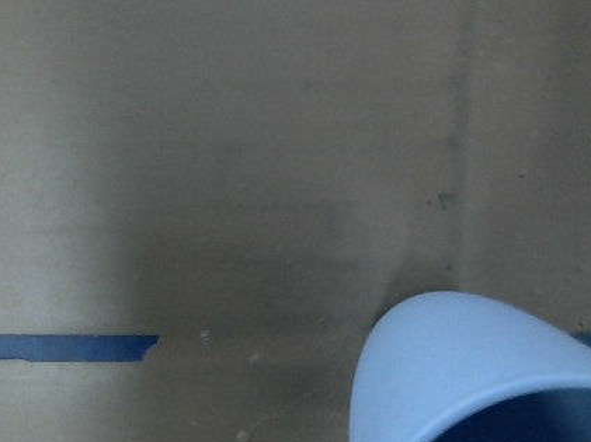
Q1. Find the distance between pixel x=274, y=171 and the camera.
A1. 22.1 cm

Q2. Tell me if pixel x=486, y=192 is beyond 30 cm from the camera. Yes or no?
A2. No

Q3. What is the distance between the camera and pixel x=451, y=414?
A3. 12.7 cm

Q4. How far is pixel x=188, y=188 from me, looking through this camera?
A4. 22.3 cm

Q5. Distance from pixel x=486, y=192 to pixel x=534, y=30?
A5. 5.5 cm

Q6. distance camera pixel x=534, y=30
A6. 21.2 cm

